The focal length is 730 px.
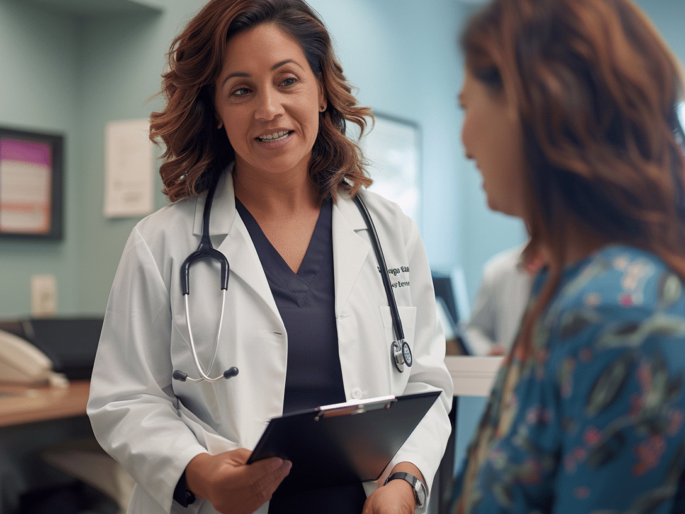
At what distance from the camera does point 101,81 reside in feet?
10.1

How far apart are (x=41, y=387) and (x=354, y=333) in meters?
1.93

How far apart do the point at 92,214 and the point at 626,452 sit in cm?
296

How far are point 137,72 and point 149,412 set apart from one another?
2165mm

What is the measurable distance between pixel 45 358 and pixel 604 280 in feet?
8.66

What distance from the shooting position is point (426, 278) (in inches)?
52.7

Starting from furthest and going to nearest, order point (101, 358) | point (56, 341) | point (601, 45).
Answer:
point (56, 341), point (101, 358), point (601, 45)

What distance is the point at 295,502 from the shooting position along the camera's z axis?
113 centimetres

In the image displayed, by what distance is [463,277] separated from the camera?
3.35m

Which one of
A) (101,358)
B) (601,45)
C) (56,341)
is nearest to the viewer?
(601,45)

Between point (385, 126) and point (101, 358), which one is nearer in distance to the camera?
point (101, 358)

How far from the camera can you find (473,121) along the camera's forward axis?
60 cm

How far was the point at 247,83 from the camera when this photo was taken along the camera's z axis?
1.21 metres

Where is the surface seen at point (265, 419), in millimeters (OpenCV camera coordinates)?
(-121, 253, 1134)

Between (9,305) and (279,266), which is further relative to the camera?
(9,305)

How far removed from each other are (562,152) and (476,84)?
10cm

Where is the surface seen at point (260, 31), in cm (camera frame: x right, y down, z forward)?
(-14, -38, 121)

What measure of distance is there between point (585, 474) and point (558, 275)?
15 cm

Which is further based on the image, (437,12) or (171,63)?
(437,12)

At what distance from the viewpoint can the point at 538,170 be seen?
0.55 m

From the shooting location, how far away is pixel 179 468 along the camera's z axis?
107 cm

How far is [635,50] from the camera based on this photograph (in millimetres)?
543

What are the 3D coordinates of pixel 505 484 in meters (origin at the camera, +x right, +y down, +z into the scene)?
(0.12, 0.16, 0.52)
